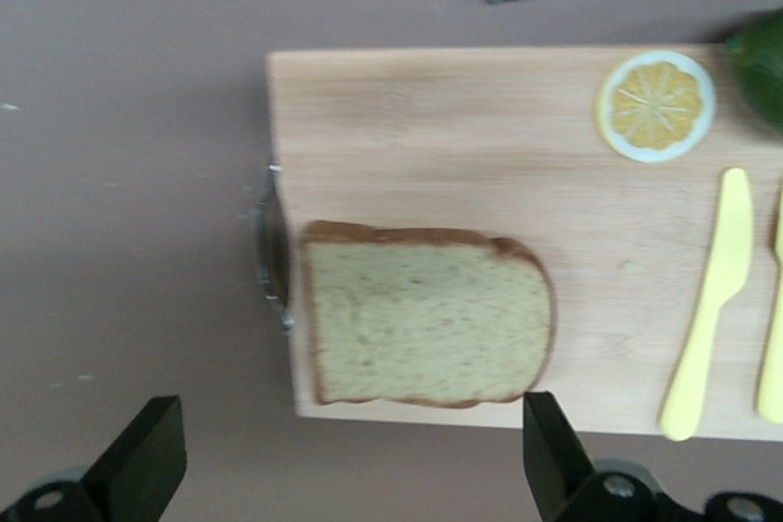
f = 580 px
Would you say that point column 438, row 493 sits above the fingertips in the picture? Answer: No.
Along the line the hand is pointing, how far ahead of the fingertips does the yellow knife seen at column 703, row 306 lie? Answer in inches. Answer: Around 6.5 inches to go.
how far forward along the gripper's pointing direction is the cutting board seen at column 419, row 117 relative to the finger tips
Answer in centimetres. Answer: Around 16.5 centimetres forward.
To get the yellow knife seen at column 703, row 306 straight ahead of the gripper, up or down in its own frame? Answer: Go down.
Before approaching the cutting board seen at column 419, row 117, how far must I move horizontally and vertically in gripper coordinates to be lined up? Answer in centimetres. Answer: Move 2.7 centimetres right and 8.2 centimetres up.
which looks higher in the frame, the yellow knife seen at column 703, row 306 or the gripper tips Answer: In the frame, the yellow knife seen at column 703, row 306 appears higher than the gripper tips.
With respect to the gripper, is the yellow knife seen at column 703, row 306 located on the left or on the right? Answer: Looks like right.
